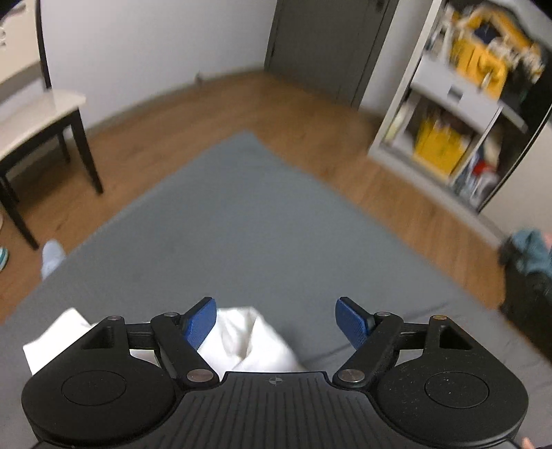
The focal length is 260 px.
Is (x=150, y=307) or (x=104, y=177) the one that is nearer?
(x=150, y=307)

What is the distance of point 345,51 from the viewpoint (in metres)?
1.385

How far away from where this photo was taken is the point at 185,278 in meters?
0.254

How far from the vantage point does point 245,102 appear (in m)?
1.438

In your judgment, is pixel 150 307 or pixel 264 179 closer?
pixel 150 307

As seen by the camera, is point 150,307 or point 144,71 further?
point 144,71

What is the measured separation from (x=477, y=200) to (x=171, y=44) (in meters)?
2.012

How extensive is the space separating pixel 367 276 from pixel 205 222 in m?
0.200

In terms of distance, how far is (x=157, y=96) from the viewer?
123.6 cm

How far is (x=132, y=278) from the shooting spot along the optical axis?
0.241 metres

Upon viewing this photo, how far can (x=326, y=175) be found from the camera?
1.155m

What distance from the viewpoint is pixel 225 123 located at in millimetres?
1257

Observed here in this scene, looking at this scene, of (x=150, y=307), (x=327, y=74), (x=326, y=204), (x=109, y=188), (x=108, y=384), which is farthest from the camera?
(x=327, y=74)

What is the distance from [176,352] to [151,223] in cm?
24.2

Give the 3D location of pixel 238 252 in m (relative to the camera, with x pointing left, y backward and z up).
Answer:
(0.037, -0.280, -0.011)

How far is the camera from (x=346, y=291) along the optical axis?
275mm

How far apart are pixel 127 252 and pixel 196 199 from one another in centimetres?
10.8

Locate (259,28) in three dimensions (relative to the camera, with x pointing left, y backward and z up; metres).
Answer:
(0.094, -1.422, 1.563)

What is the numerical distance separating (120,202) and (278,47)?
1.647 metres

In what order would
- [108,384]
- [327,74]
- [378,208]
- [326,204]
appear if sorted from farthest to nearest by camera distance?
1. [327,74]
2. [378,208]
3. [326,204]
4. [108,384]

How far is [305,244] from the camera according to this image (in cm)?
30.1

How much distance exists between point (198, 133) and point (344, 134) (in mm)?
841

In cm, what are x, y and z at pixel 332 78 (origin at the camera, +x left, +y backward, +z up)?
(-43.1, -157.7, 118.5)
